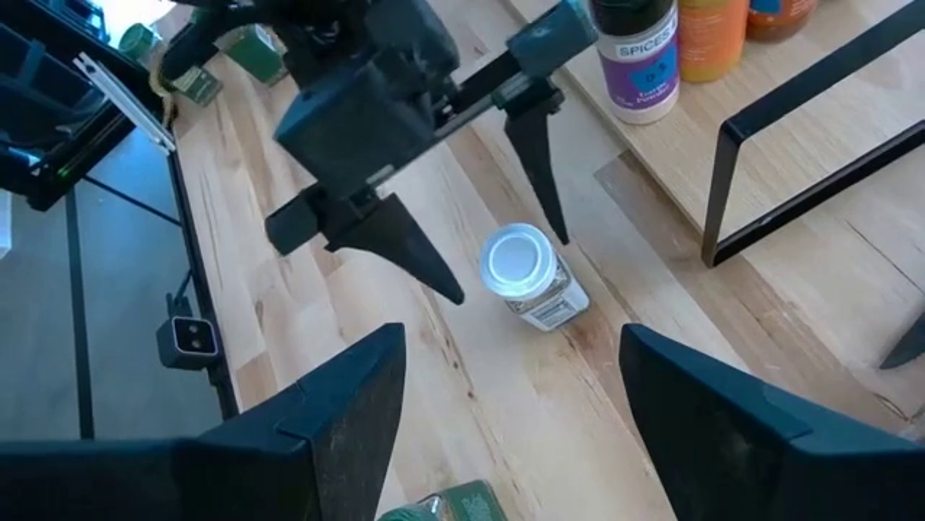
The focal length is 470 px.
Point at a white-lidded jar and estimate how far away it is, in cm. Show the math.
Position in the image: (525, 272)
Opposite edges: (503, 297), (558, 257)
Size in the image = √((558 − 503)² + (297 − 257)²) = 68 px
True size ≈ 3.9 cm
Depth = focal length × true size ÷ size in the image = 470 × 3.9 ÷ 68 = 27.0 cm
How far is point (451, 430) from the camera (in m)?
0.370
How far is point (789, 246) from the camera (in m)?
0.313
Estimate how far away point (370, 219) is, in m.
0.230
